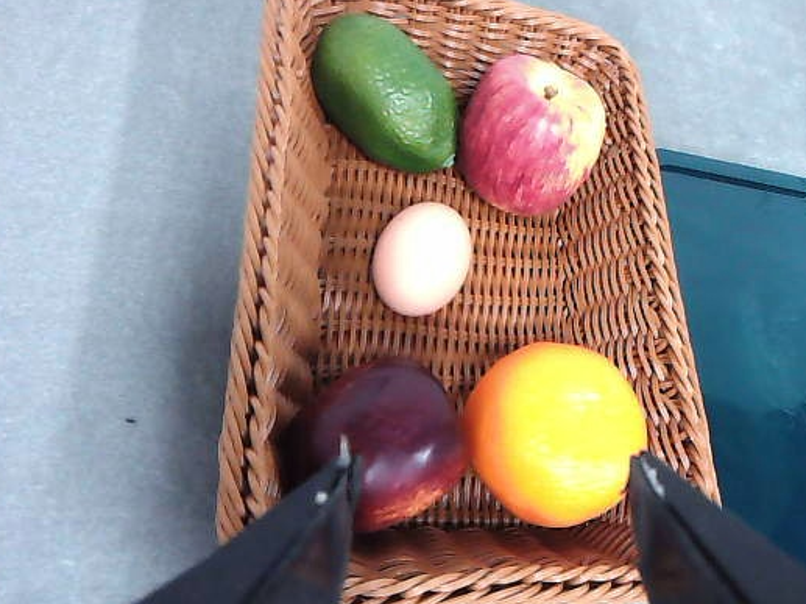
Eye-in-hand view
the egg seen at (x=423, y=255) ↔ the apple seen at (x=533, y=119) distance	8 cm
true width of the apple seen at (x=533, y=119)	7 cm
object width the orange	7 cm
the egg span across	5 cm
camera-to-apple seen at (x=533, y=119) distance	33 cm
